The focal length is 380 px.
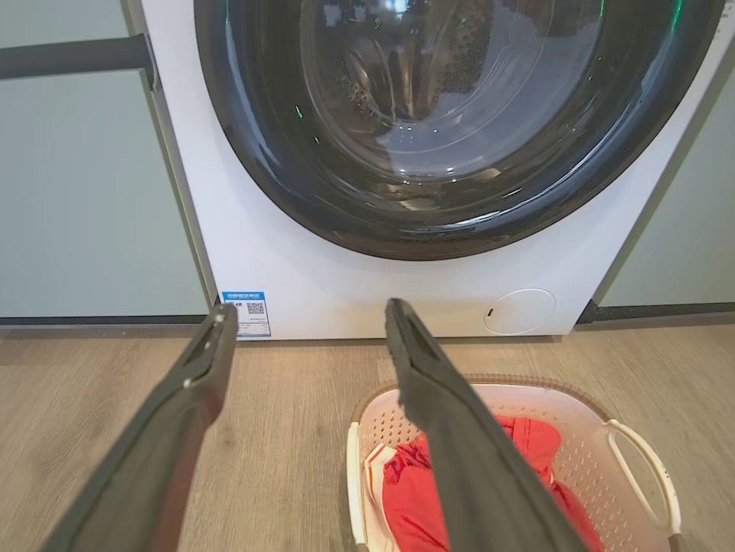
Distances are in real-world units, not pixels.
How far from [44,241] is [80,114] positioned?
0.227 m

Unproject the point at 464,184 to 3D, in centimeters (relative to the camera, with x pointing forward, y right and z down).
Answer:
(47.1, 11.7, -11.2)

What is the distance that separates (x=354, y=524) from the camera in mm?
340

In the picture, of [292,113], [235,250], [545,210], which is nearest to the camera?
[292,113]

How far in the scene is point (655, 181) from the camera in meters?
0.512

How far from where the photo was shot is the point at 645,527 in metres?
0.384

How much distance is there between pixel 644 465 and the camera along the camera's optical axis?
39.7 centimetres

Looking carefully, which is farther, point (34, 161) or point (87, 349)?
point (87, 349)

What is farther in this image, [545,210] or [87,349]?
[87,349]

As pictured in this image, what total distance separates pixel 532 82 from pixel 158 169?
1.472 feet

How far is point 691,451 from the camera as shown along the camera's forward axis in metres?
0.592

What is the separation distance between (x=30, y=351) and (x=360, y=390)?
2.107 feet

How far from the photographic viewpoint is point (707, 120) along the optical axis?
1.567 ft

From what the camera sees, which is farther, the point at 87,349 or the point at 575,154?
the point at 87,349

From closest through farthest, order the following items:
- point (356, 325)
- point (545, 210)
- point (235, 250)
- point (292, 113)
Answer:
point (292, 113)
point (545, 210)
point (235, 250)
point (356, 325)

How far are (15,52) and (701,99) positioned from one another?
2.511ft

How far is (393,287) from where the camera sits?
0.593 metres

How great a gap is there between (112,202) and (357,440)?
1.419ft

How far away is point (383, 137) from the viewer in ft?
1.484

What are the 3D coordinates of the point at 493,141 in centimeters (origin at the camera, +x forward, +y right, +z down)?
(45.8, 14.8, -16.0)

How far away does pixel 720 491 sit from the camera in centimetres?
54.9

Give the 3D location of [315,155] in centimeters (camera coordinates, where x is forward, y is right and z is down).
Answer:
(43.4, -6.2, -14.2)
